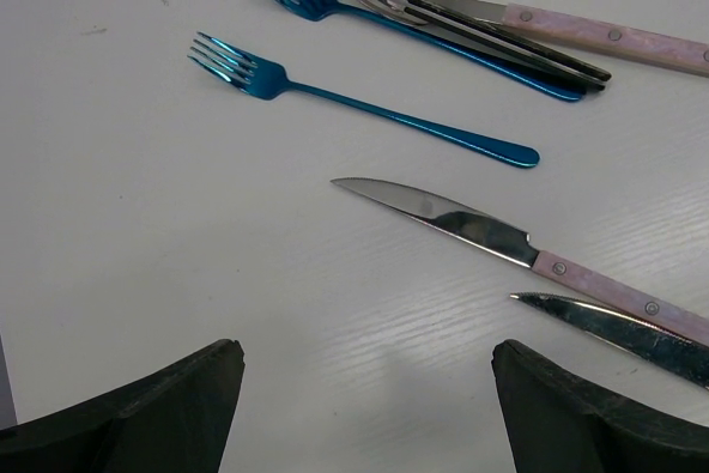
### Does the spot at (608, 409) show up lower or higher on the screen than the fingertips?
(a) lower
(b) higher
(a) lower

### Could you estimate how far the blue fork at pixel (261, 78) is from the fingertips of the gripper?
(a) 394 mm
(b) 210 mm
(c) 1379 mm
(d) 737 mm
(b) 210 mm

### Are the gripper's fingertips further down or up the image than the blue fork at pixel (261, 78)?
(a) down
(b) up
(a) down

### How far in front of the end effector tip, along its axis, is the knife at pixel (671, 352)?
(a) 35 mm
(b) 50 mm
(a) 35 mm

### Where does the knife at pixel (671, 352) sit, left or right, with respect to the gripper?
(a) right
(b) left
(a) right

